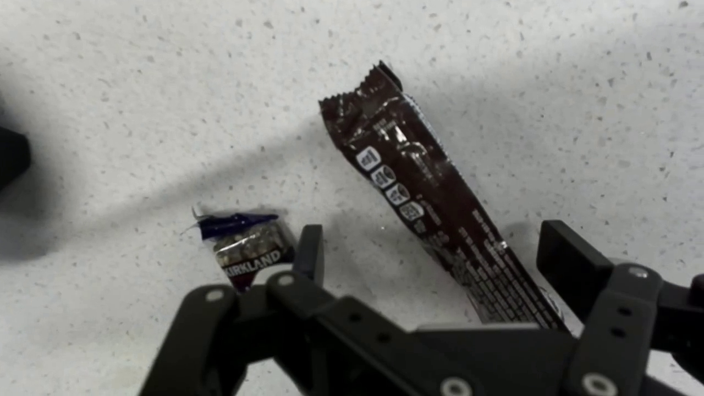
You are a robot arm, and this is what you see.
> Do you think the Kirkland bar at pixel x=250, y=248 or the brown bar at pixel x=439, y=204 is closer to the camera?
the brown bar
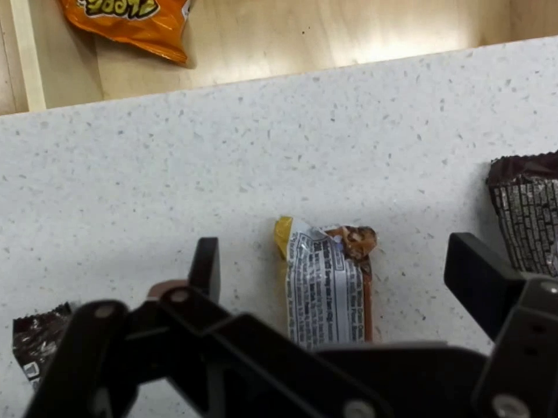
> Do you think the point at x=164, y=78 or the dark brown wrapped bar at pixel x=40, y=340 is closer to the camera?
the dark brown wrapped bar at pixel x=40, y=340
